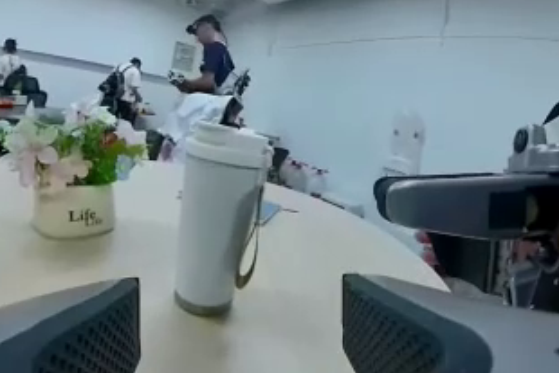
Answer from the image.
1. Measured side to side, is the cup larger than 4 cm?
yes
